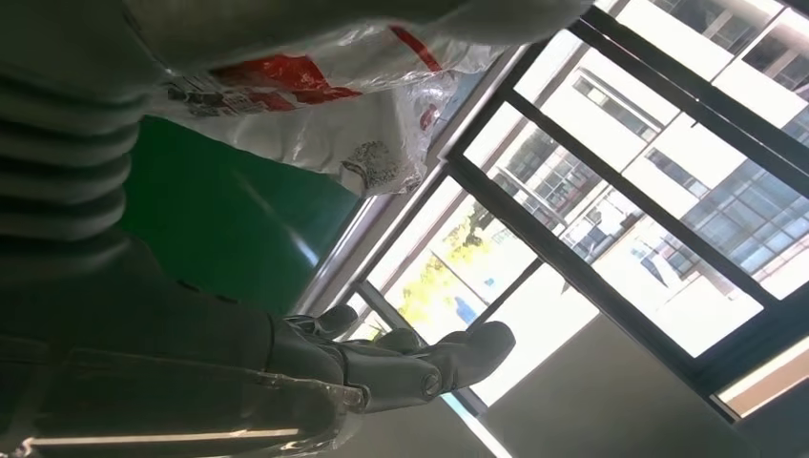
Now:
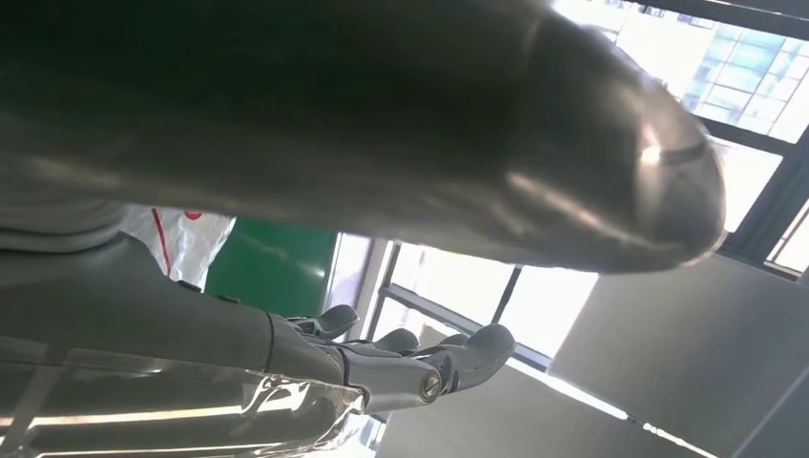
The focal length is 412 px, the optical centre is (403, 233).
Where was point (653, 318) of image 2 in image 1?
[592, 406]
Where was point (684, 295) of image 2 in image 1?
[628, 396]
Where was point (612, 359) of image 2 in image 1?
[542, 428]
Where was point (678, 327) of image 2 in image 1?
[612, 423]
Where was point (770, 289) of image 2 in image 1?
[706, 421]
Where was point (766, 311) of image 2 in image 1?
[695, 439]
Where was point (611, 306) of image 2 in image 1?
[559, 381]
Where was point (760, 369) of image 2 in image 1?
out of view
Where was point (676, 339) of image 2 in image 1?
[606, 433]
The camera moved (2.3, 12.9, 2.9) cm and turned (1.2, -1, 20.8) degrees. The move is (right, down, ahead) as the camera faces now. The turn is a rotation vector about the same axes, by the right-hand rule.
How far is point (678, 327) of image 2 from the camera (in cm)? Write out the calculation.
Same point in image 1: (612, 423)
Lens distortion: small
Without the rotation = (612, 423) rotated by (-1.2, 1, -20.8) degrees = (679, 346)
Parallax in y = 346 - 327 = 19 px
Pixels from centre = 346 - 233 = 113 px
Depth = (focal length * move down - pixels from centre * move ahead) / parallax = (412 * 12.9 - 113 * 2.9) / 19 = (5314.8 - 327.7) / 19 = 4987.1 / 19 = 262.5 cm
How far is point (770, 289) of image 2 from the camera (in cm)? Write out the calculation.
Same point in image 1: (706, 421)
Lens distortion: small
Without the rotation = (706, 421) rotated by (-1.2, 1, -20.8) degrees = (769, 310)
Parallax in y = 310 - 289 = 21 px
Pixels from centre = 310 - 233 = 77 px
Depth = (focal length * move down - pixels from centre * move ahead) / parallax = (412 * 12.9 - 77 * 2.9) / 21 = (5314.8 - 223.3) / 21 = 5091.5 / 21 = 242.5 cm
